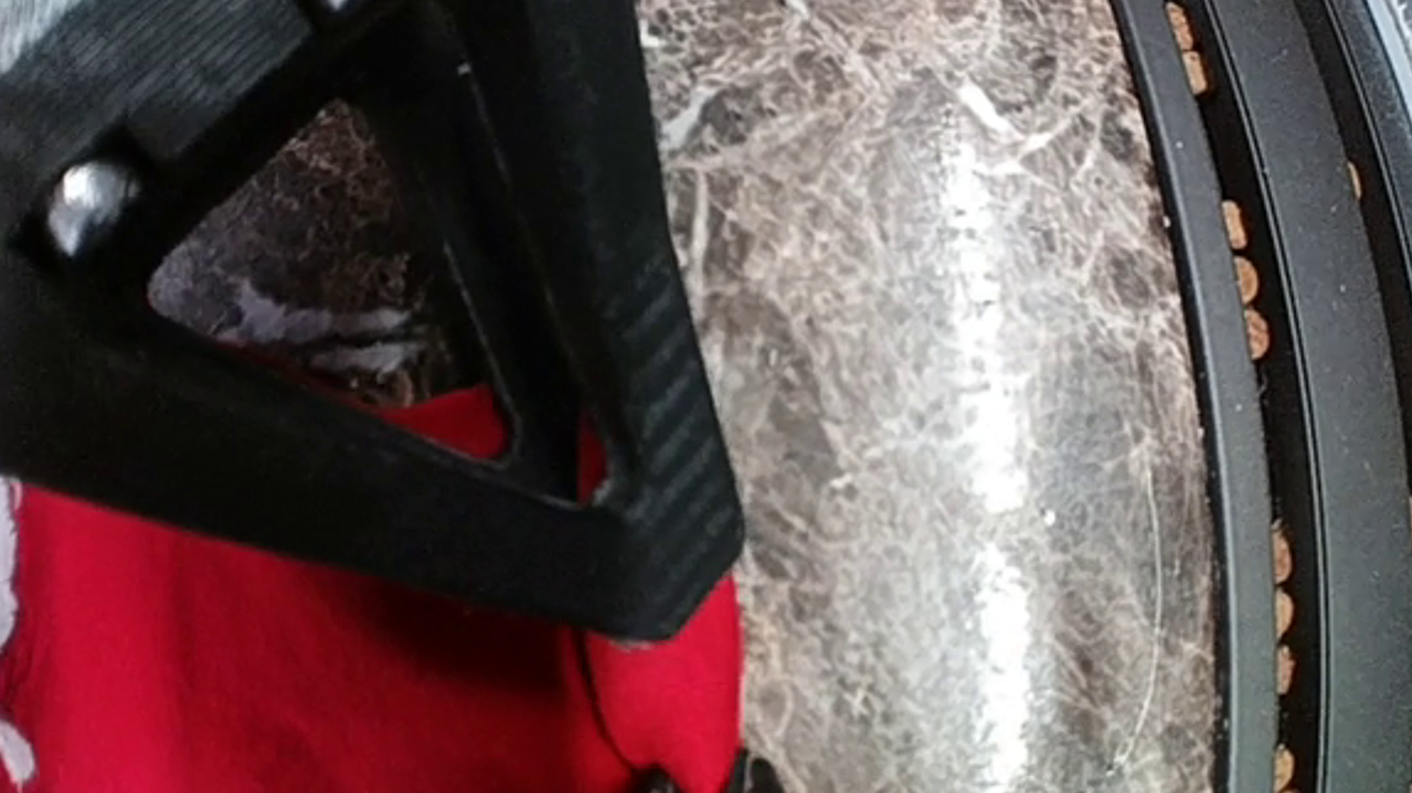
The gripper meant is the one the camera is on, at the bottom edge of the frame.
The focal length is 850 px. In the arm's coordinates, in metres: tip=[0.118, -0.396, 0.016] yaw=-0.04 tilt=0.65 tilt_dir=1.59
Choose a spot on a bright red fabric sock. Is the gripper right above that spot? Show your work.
Bright red fabric sock: pixel (390, 757)
Going straight down, the gripper lands at: (709, 772)
Error right in the image ≈ -0.040 m
Error up in the image ≈ 0.001 m
Image right, in the arm's axes = (cos(yaw), sin(yaw)) = (cos(-0.04), sin(-0.04)) = (0.999, -0.040)
Image up, in the arm's axes = (-sin(yaw), cos(yaw)) = (0.040, 0.999)
Move = error right × image right + error up × image up = -0.040 × (0.999, -0.040) + 0.001 × (0.040, 0.999) = (-0.040, 0.003) m
Target = tip + move = (0.118, -0.396) + (-0.040, 0.003) = (0.078, -0.393) m
Length of the move = √((-0.040)² + 0.003²) = 0.040 m
Lined up (within 0.02 m)? 0.040 ≥ 0.02, so no
